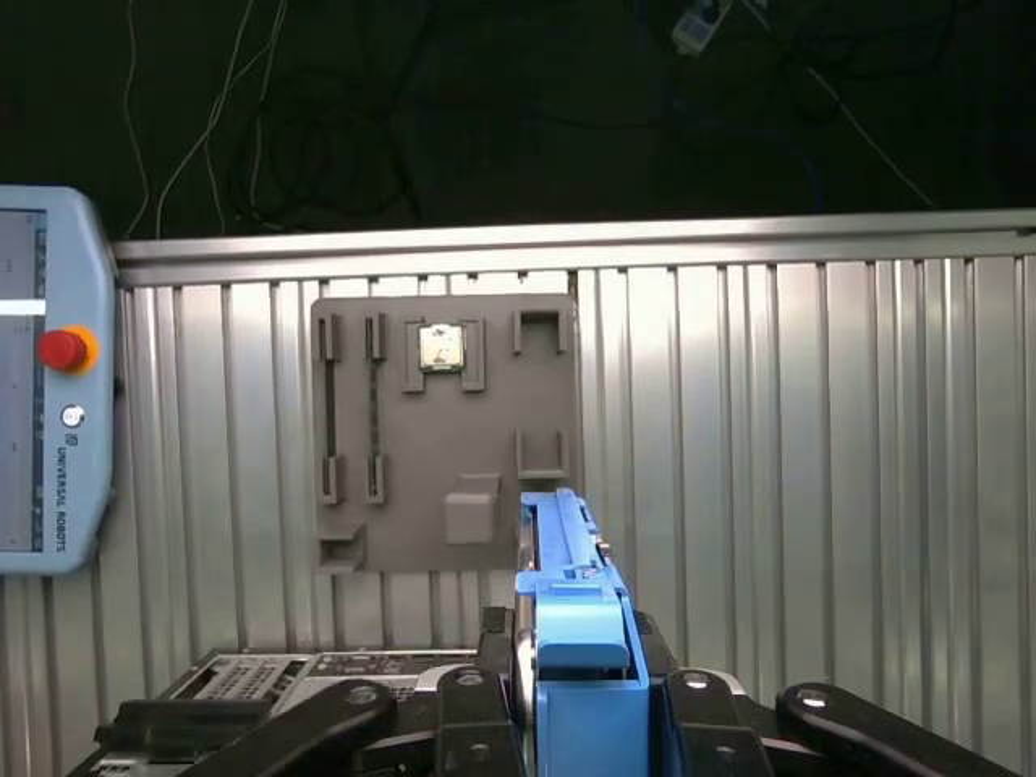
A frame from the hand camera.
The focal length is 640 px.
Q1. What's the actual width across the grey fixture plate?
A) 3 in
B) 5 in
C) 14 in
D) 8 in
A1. D

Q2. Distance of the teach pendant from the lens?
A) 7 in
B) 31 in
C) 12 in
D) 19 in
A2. D

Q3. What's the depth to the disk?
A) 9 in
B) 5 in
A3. B

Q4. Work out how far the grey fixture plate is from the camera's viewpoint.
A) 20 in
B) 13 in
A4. A

